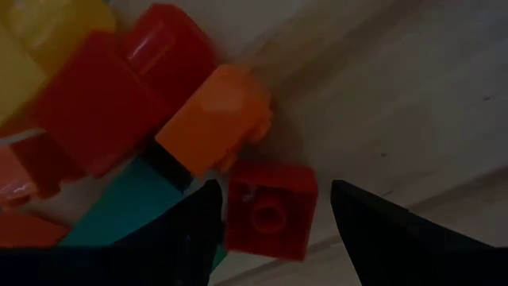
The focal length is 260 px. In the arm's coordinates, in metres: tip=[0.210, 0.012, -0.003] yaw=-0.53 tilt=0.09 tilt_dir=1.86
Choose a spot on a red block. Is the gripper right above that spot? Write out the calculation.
Red block: at (272, 197)
Going straight down, the gripper lands at: (279, 190)
Offset right in the image: about -0.003 m
Offset up in the image: about 0.004 m
Image right, in the arm's axes = (cos(yaw), sin(yaw)) = (cos(-0.53), sin(-0.53)) = (0.863, -0.506)
Image up, in the arm's axes = (-sin(yaw), cos(yaw)) = (0.506, 0.863)
Move = offset right * image right + offset up * image up = -0.003 * (0.863, -0.506) + 0.004 * (0.506, 0.863) = (-0.001, 0.005) m
Target = tip + move = (0.210, 0.012) + (-0.001, 0.005) = (0.209, 0.017) m
Distance to move = sqrt((-0.001)^2 + 0.005^2) = 0.005 m
Lined up (within 0.02 m)? 0.005 < 0.02, so yes
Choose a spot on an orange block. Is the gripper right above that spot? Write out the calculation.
Orange block: at (221, 120)
Going straight down, the gripper lands at: (279, 190)
Offset right in the image: about -0.019 m
Offset up in the image: about 0.034 m
Image right, in the arm's axes = (cos(yaw), sin(yaw)) = (cos(-0.53), sin(-0.53)) = (0.863, -0.506)
Image up, in the arm's axes = (-sin(yaw), cos(yaw)) = (0.506, 0.863)
Move = offset right * image right + offset up * image up = -0.019 * (0.863, -0.506) + 0.034 * (0.506, 0.863) = (0.001, 0.039) m
Target = tip + move = (0.210, 0.012) + (0.001, 0.039) = (0.211, 0.051) m
Distance to move = sqrt(0.001^2 + 0.039^2) = 0.039 m
Lined up (within 0.02 m)? 0.039 >= 0.02, so no
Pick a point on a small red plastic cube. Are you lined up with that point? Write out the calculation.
Small red plastic cube: at (168, 51)
Going straight down, the gripper lands at: (279, 190)
Offset right in the image: about -0.035 m
Offset up in the image: about 0.055 m
Image right, in the arm's axes = (cos(yaw), sin(yaw)) = (cos(-0.53), sin(-0.53)) = (0.863, -0.506)
Image up, in the arm's axes = (-sin(yaw), cos(yaw)) = (0.506, 0.863)
Move = offset right * image right + offset up * image up = -0.035 * (0.863, -0.506) + 0.055 * (0.506, 0.863) = (-0.002, 0.065) m
Target = tip + move = (0.210, 0.012) + (-0.002, 0.065) = (0.208, 0.077) m
Distance to move = sqrt((-0.002)^2 + 0.065^2) = 0.065 m
Lined up (within 0.02 m)? 0.065 >= 0.02, so no
